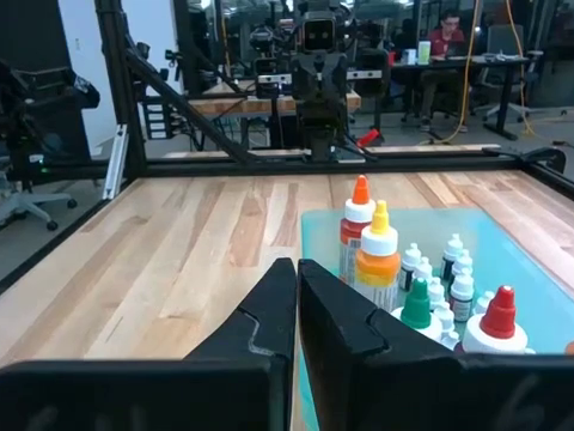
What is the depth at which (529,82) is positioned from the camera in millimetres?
4628

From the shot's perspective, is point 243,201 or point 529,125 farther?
point 529,125

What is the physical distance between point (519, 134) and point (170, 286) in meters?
4.72

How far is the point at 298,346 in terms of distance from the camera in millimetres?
326

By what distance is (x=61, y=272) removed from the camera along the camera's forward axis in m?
0.44

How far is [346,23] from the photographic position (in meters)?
0.56

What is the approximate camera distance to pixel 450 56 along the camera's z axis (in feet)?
14.39

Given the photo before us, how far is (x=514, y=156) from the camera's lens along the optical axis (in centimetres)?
74.5

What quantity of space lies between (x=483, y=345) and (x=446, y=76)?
4.89 meters

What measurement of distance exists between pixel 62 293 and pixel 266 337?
419mm

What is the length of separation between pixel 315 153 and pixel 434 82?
4307mm

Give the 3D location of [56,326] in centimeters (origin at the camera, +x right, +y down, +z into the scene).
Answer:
(-21.8, 10.5, 35.5)

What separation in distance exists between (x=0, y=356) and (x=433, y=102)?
5.04 m

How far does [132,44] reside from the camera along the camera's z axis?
0.67 meters

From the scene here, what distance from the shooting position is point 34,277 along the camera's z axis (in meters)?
0.43

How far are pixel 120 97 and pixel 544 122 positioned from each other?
17.459 ft

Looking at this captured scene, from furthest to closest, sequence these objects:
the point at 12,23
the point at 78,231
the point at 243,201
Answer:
the point at 12,23 > the point at 243,201 > the point at 78,231

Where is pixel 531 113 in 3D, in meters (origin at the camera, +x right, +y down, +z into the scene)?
(2.965, -1.243, 4.869)

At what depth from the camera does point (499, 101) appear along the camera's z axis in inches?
186.05

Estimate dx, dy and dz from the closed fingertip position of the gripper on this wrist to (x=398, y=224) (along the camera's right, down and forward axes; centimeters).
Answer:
(11.5, -0.8, 31.5)

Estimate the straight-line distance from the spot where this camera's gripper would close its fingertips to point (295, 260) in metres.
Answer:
0.35

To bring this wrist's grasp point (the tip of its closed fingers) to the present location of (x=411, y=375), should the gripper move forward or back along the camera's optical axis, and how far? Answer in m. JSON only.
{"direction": "back", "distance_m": 0.062}

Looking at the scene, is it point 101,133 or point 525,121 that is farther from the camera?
point 525,121

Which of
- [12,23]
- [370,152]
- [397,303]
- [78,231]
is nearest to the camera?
[397,303]

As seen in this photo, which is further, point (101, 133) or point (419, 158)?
point (101, 133)

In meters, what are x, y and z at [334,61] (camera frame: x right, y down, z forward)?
(0.063, -0.206, 0.525)

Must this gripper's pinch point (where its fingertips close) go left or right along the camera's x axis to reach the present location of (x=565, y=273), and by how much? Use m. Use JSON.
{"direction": "right", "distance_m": 0.285}
